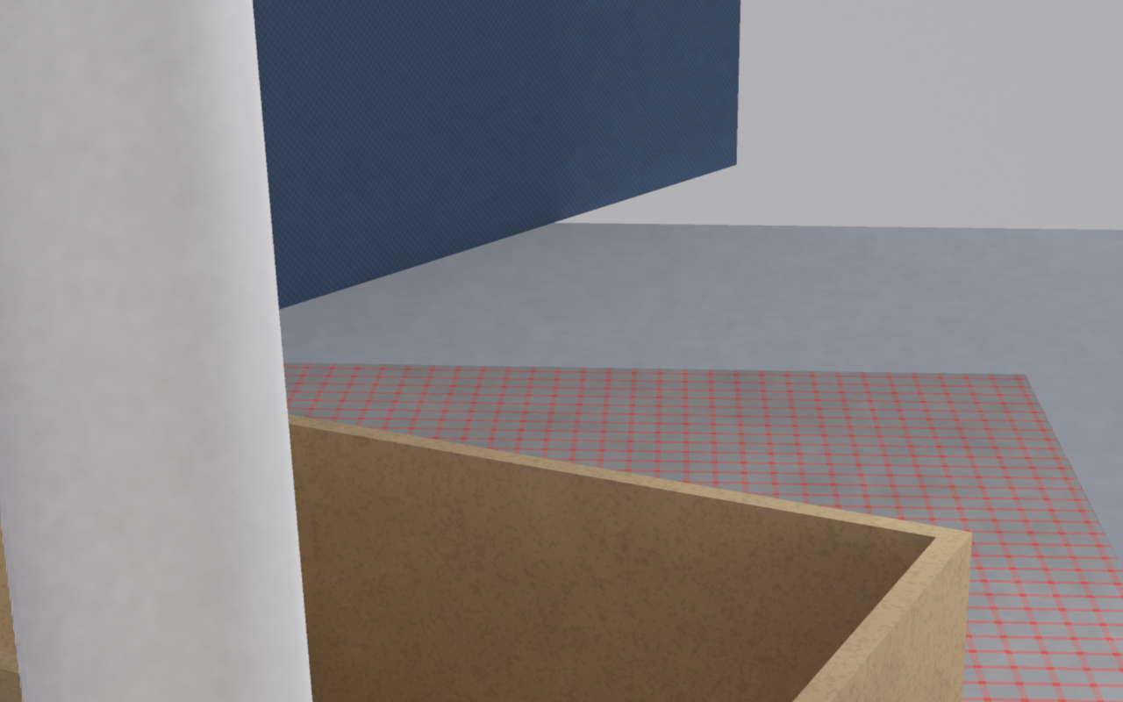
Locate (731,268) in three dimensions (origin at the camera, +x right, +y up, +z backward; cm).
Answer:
(39.3, 19.0, -498.5)

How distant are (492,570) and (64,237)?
55.2 centimetres

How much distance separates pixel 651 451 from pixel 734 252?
11.847 ft

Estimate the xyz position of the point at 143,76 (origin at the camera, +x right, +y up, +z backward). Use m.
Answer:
(-0.102, 0.067, -0.526)

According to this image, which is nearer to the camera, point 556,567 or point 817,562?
point 817,562

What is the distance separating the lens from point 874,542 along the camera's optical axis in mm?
962

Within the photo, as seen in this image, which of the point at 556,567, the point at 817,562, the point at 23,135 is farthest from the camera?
the point at 556,567

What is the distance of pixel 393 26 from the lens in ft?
15.726

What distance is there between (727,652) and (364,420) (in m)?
0.649

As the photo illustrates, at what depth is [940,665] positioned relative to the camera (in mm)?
935

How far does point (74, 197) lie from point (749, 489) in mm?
990

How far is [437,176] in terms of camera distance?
501.0 centimetres

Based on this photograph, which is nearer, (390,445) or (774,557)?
(774,557)

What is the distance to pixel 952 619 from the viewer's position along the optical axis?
0.942 meters

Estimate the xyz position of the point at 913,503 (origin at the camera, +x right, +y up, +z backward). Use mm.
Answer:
(238, -103, -1453)

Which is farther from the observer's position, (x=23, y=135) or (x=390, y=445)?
(x=390, y=445)

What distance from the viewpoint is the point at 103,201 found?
530 mm

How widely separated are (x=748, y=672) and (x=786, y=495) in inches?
18.29

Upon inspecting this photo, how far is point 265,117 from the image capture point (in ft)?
14.837

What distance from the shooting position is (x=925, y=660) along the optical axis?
91.0 centimetres

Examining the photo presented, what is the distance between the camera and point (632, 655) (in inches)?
40.80

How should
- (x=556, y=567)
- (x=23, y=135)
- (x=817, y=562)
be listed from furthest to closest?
1. (x=556, y=567)
2. (x=817, y=562)
3. (x=23, y=135)

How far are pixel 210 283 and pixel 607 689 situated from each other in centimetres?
54.5
